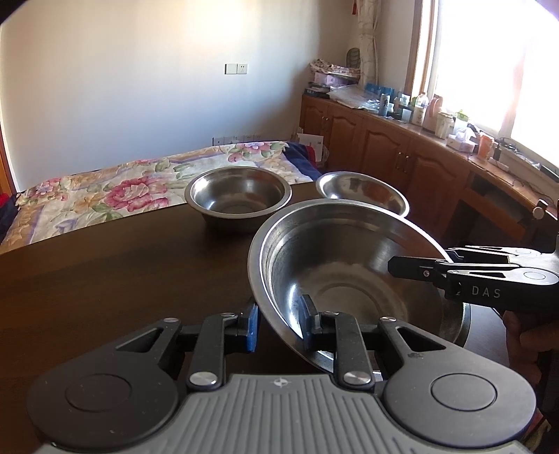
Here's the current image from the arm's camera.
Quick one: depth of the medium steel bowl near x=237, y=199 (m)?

Roughly 0.352 m.

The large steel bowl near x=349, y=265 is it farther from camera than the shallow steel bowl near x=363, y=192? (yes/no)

No.

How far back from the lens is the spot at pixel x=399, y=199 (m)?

Roughly 0.349 m.

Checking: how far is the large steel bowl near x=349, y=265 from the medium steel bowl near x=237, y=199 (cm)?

Roughly 19.1 cm.

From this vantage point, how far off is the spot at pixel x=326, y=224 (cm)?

Roughly 22.6 cm.

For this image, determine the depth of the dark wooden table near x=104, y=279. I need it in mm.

Roughly 229 mm.

